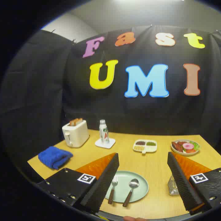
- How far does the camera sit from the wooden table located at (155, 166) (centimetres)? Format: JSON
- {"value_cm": 38.7}
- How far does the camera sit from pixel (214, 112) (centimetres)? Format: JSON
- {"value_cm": 47.0}
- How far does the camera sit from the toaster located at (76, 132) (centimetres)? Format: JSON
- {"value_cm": 62.9}
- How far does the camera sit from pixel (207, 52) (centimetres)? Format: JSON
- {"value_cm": 42.4}
